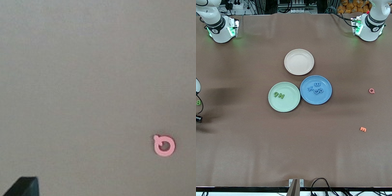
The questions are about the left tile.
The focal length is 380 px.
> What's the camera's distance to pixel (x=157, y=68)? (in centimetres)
57.8 centimetres.
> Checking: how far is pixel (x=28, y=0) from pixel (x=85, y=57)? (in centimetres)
12.2 centimetres.
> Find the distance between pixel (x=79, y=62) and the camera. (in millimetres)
596 millimetres.
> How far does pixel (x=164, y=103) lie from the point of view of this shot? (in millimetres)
588 millimetres.
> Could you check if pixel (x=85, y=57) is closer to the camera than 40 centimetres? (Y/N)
N.
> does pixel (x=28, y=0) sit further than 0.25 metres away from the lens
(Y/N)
Y.
